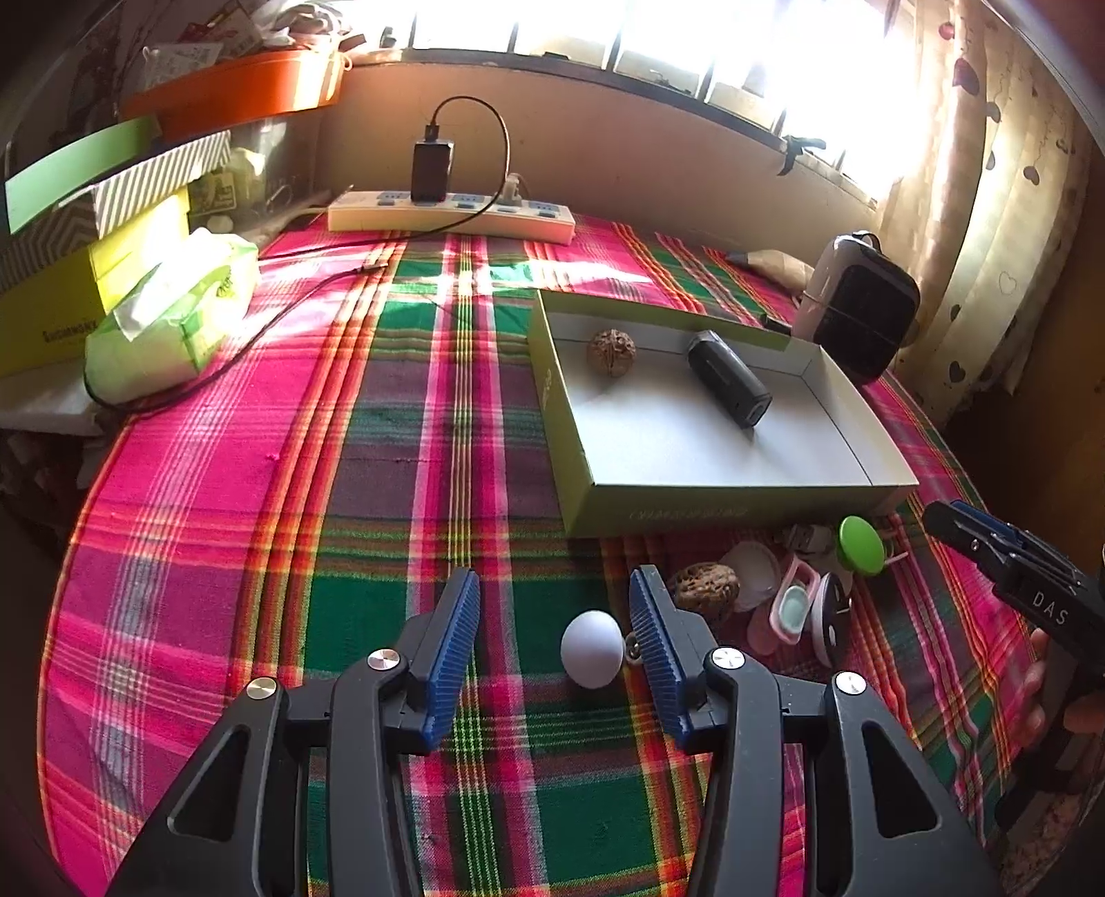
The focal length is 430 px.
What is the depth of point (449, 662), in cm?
8.3
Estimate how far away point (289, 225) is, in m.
0.346
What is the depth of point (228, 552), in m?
0.131
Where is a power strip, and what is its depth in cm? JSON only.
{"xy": [448, 214], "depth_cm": 35.2}
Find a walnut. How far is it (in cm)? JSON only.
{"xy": [611, 352], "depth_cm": 23.0}
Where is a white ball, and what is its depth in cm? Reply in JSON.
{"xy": [592, 649], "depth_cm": 12.2}
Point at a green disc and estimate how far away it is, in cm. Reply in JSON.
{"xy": [861, 546], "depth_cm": 16.3}
